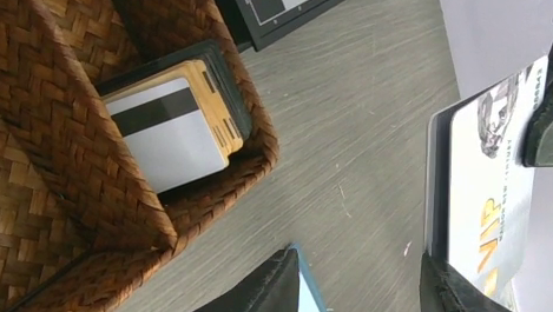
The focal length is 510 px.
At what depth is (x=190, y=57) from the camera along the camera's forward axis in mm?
302

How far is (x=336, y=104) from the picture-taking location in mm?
511

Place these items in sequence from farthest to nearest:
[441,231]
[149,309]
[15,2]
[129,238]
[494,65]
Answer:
1. [494,65]
2. [149,309]
3. [129,238]
4. [15,2]
5. [441,231]

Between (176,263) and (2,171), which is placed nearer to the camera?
(2,171)

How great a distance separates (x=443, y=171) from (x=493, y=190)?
30mm

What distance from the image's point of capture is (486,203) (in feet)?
0.467

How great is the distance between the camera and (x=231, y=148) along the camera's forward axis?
0.301m

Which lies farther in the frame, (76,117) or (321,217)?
(321,217)

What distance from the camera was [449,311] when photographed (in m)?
0.088

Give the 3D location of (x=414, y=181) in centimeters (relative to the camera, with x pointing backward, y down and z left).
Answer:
(-62.2, 3.2, -17.4)

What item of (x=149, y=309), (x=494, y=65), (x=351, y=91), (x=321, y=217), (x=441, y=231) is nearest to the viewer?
(x=441, y=231)

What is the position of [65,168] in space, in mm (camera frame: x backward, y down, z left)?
(-277, 7, 103)

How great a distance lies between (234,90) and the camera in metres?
0.308

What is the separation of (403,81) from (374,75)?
7.6 cm

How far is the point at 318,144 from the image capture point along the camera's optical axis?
1.584 feet

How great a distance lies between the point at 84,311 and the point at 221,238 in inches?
6.30

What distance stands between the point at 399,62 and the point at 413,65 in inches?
1.62

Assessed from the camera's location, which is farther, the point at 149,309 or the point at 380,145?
the point at 380,145

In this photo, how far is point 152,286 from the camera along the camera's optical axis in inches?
13.05

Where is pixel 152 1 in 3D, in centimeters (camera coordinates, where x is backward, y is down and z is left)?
(-31.9, -8.9, 6.9)

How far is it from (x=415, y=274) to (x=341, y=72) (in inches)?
10.36

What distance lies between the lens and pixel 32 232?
0.932ft

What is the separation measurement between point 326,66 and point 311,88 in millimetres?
35
